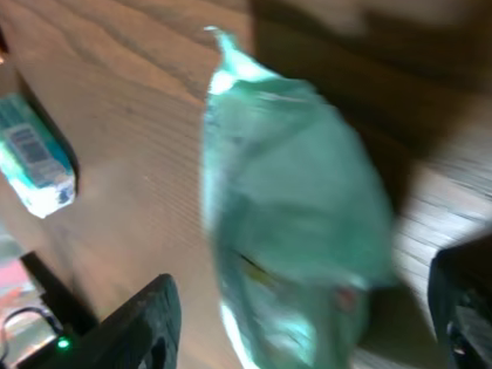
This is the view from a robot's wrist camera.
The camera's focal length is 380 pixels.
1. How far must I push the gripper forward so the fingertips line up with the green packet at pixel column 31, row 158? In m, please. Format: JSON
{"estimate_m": 0.149}
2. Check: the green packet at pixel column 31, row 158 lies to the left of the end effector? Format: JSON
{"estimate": true}
